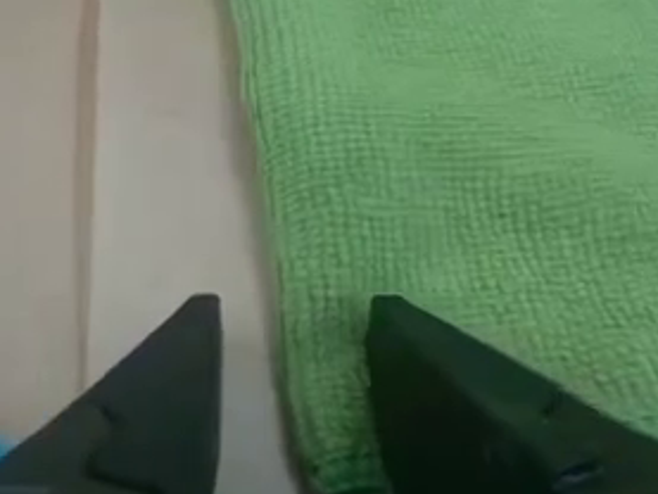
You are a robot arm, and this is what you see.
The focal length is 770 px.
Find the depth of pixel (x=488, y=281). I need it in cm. 11.0 centimetres
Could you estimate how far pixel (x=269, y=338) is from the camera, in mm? 99 millimetres
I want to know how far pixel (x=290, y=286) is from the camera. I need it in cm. 10.3 centimetres
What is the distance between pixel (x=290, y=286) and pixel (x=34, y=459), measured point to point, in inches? 1.9 inches
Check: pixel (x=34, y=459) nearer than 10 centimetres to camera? yes
